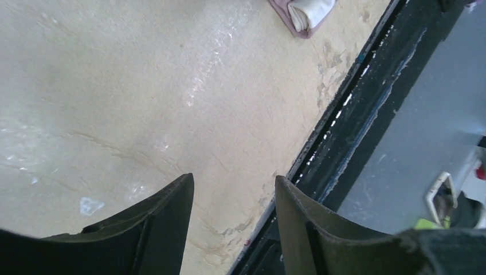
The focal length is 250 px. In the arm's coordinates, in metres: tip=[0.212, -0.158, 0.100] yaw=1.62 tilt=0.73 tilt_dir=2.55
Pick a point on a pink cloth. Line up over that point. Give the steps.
Pink cloth: at (282, 11)
Spot straight below the gripper: (189, 140)
Gap right in the picture ≈ 0.097 m
Gap up in the picture ≈ 0.118 m
Picture right, in the arm's axes = (cos(yaw), sin(yaw)) = (cos(1.62), sin(1.62)) = (-0.049, 0.999)
Picture up, in the arm's axes = (-sin(yaw), cos(yaw)) = (-0.999, -0.049)
Move = gap right × picture right + gap up × picture up = 0.097 × (-0.049, 0.999) + 0.118 × (-0.999, -0.049) = (-0.123, 0.091) m
Target = tip + move = (0.212, -0.158) + (-0.123, 0.091) = (0.089, -0.067) m
Distance to move = √((-0.123)² + 0.091²) = 0.153 m
Lined up already (within 0.02 m)? 0.153 ≥ 0.02, so no
